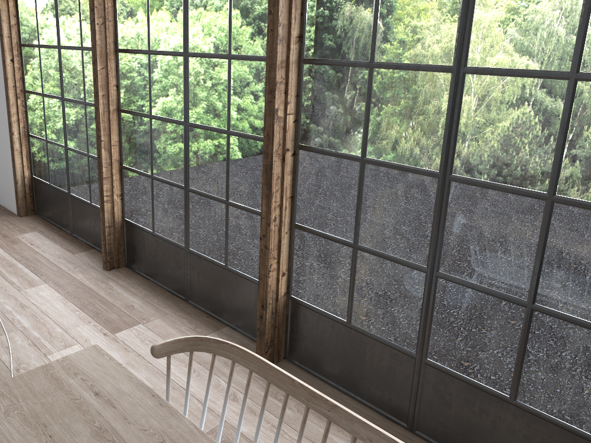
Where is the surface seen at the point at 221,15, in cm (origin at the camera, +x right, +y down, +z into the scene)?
(-42, -117, 288)

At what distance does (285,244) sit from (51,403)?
61.1 inches

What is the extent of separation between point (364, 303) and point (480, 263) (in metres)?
0.65

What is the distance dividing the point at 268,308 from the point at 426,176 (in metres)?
1.17

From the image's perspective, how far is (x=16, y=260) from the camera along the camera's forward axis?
4202mm

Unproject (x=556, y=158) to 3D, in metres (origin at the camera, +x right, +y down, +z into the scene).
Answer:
(0.93, -0.23, 1.90)

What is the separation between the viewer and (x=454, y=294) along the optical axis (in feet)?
7.52

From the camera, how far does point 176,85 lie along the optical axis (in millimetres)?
3282

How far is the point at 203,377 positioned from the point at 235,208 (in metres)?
0.98

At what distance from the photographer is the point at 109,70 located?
12.0 feet

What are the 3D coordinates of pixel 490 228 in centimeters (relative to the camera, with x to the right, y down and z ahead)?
(77, 3, 212)

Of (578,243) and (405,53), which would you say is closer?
(578,243)

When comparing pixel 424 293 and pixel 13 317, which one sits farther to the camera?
pixel 13 317

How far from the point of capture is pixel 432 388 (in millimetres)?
2471

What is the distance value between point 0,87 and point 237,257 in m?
3.42

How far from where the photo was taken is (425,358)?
2457 mm

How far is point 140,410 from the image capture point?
1505 mm

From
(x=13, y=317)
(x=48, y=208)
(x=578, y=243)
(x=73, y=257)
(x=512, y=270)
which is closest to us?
(x=578, y=243)

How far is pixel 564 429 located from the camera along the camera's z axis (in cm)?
211

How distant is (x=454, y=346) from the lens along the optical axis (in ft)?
7.70

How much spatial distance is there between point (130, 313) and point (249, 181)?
4.26 feet

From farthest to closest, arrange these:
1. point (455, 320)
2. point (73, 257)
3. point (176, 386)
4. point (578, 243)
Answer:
point (73, 257)
point (176, 386)
point (455, 320)
point (578, 243)

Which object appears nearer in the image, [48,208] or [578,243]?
[578,243]
